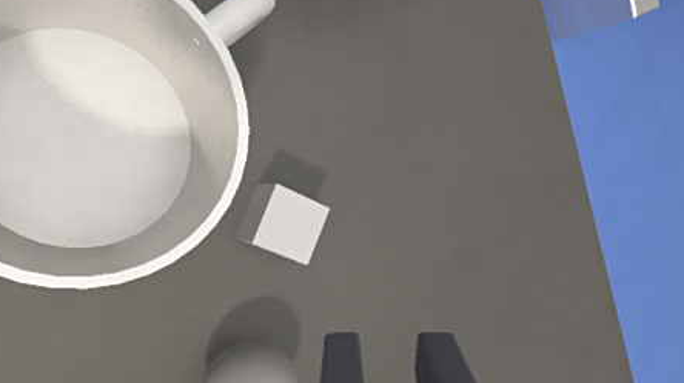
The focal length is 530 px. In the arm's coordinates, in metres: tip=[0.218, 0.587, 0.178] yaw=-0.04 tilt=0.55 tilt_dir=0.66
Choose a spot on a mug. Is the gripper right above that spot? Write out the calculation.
Mug: at (90, 113)
Spot straight below the gripper: (195, 249)
Offset right in the picture ≈ -0.040 m
Offset up in the picture ≈ 0.056 m
Picture right, in the arm's axes = (cos(yaw), sin(yaw)) = (cos(-0.04), sin(-0.04)) = (0.999, -0.040)
Picture up, in the arm's axes = (-sin(yaw), cos(yaw)) = (0.040, 0.999)
Move = offset right * picture right + offset up * picture up = -0.040 * (0.999, -0.040) + 0.056 * (0.040, 0.999) = (-0.038, 0.058) m
Target = tip + move = (0.218, 0.587) + (-0.038, 0.058) = (0.180, 0.645) m
Distance to move = sqrt((-0.038)^2 + 0.058^2) = 0.069 m
Lined up (within 0.02 m)? 0.069 >= 0.02, so no
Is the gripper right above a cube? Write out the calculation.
Cube: at (282, 222)
Spot straight below the gripper: (195, 249)
Offset right in the picture ≈ 0.030 m
Offset up in the picture ≈ 0.013 m
Picture right, in the arm's axes = (cos(yaw), sin(yaw)) = (cos(-0.04), sin(-0.04)) = (0.999, -0.040)
Picture up, in the arm's axes = (-sin(yaw), cos(yaw)) = (0.040, 0.999)
Move = offset right * picture right + offset up * picture up = 0.030 * (0.999, -0.040) + 0.013 * (0.040, 0.999) = (0.030, 0.012) m
Target = tip + move = (0.218, 0.587) + (0.030, 0.012) = (0.248, 0.599) m
Distance to move = sqrt(0.030^2 + 0.012^2) = 0.032 m
Lined up (within 0.02 m)? 0.032 >= 0.02, so no
